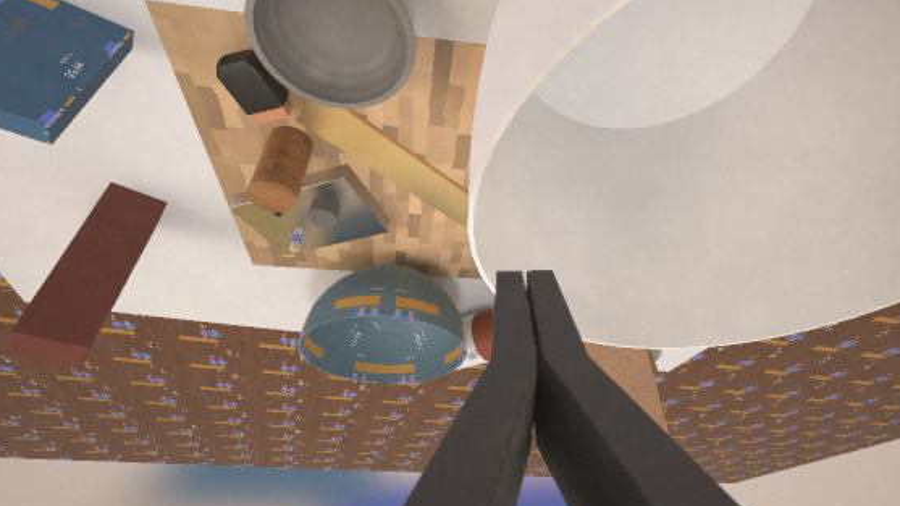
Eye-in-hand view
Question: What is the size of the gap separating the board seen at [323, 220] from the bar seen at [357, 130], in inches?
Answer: 0.5

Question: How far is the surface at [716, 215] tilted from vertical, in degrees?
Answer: 8

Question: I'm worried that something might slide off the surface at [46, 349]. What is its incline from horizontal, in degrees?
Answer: 0

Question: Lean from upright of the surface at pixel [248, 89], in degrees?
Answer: 90

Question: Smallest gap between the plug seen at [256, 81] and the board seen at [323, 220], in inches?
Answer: 2.4

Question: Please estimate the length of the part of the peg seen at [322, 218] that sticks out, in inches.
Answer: 0.6

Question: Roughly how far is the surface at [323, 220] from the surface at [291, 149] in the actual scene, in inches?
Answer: 2.8

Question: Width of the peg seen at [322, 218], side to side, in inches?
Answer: 0.9

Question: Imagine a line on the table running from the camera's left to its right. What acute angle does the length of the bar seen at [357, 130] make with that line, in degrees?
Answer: 44

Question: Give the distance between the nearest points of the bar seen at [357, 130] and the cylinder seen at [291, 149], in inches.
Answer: 0.4

